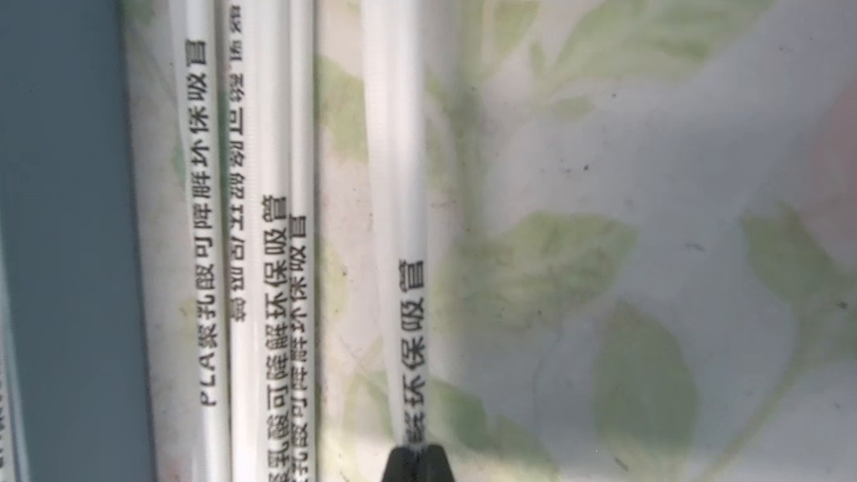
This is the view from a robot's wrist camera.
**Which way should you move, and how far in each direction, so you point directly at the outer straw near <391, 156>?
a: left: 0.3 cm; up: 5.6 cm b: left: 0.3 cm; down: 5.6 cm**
a: left: 0.3 cm; up: 5.6 cm

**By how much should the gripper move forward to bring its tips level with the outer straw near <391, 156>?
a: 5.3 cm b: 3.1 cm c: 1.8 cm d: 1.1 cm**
b: 3.1 cm

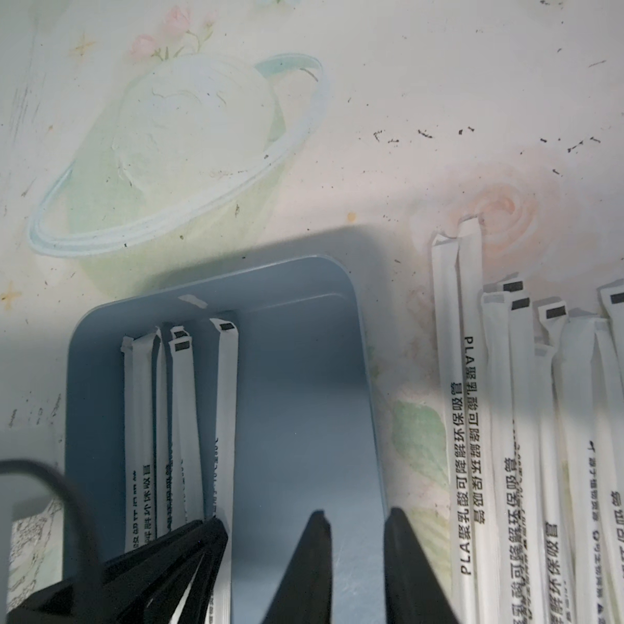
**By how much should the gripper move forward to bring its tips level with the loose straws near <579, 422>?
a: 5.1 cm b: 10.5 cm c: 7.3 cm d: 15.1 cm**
c: 7.3 cm

